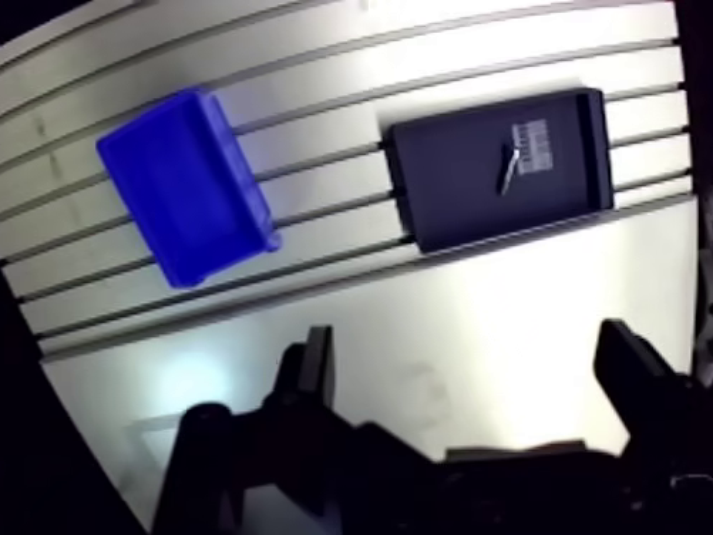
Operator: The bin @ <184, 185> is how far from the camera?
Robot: 51 cm, roughly.
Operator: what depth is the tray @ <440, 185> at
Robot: Maybe 52 cm.
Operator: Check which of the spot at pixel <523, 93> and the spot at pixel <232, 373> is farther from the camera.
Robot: The farther one is the spot at pixel <232, 373>.
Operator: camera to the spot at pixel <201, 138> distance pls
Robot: The spot at pixel <201, 138> sits about 50 cm away.
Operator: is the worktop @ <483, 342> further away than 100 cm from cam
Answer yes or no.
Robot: no
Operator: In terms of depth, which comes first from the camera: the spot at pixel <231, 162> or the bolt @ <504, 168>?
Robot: The spot at pixel <231, 162>.
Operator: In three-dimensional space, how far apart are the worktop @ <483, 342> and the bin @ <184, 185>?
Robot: Looks like 36 cm.
